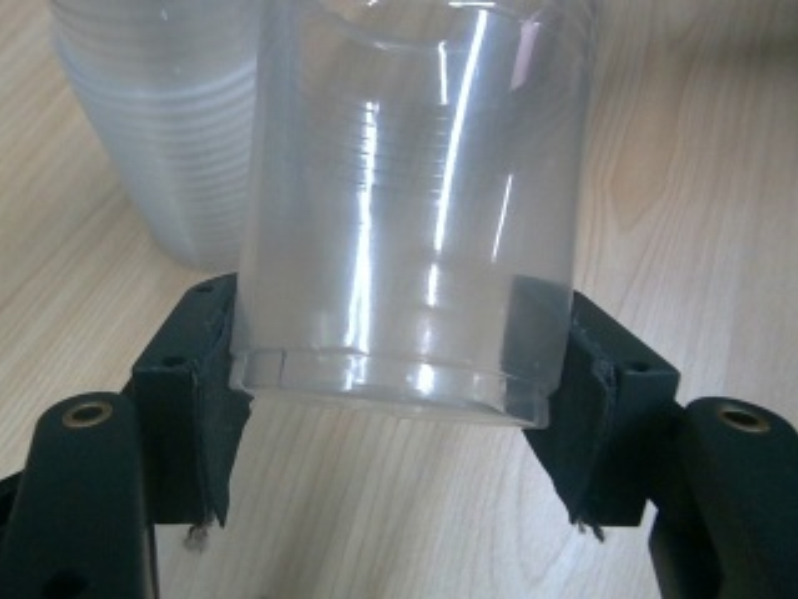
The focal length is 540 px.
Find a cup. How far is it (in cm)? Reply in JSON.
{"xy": [407, 255], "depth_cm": 7.6}
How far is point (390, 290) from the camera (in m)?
0.08
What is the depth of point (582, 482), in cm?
8.0
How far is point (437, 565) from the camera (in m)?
0.17
